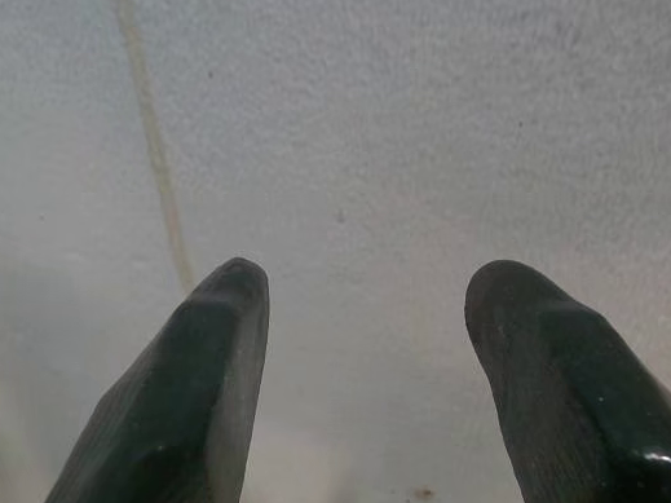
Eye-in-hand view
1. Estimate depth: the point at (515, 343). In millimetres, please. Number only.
80
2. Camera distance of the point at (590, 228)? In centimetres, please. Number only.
19.5
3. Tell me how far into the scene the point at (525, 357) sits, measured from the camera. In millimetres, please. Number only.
76
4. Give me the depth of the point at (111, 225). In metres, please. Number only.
0.270
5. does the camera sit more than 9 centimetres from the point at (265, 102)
Yes
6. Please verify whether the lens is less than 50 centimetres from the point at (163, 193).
Yes
